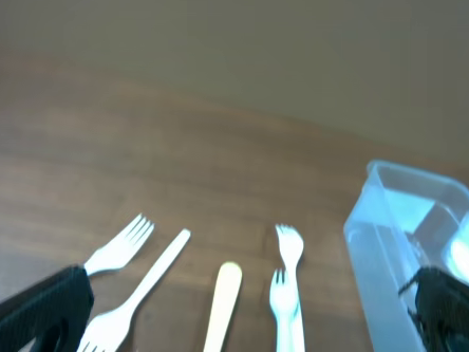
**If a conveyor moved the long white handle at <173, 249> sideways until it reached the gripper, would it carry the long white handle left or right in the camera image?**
right

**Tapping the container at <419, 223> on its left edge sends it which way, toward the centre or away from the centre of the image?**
away from the centre

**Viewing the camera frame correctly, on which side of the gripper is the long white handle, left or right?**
left

